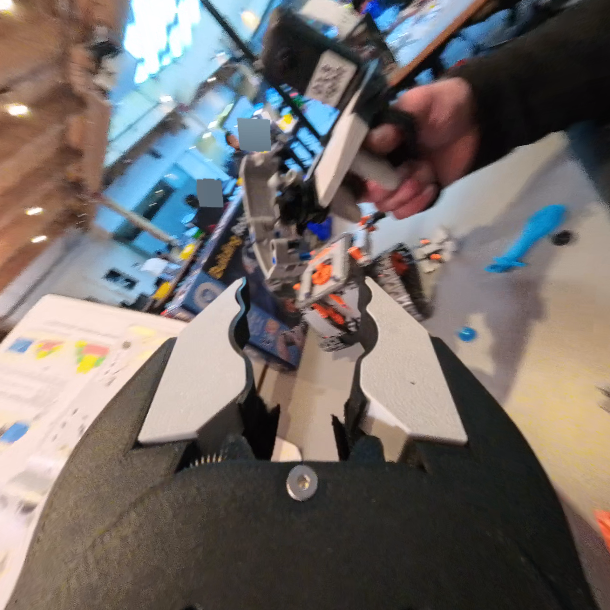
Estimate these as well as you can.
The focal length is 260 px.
What depth does the camera see the point at x=4, y=326 at (centimetres)?
490.2 cm
What depth does the camera see the point at x=408, y=183 at (centimetres)?
22.3 cm
What depth does the camera see the point at x=202, y=243 at (centimetres)?
417.6 cm
What depth does the camera see the point at x=357, y=202 at (centimetres)?
23.8 cm
What depth does the camera see the point at x=536, y=125 at (centimetres)?
22.7 cm
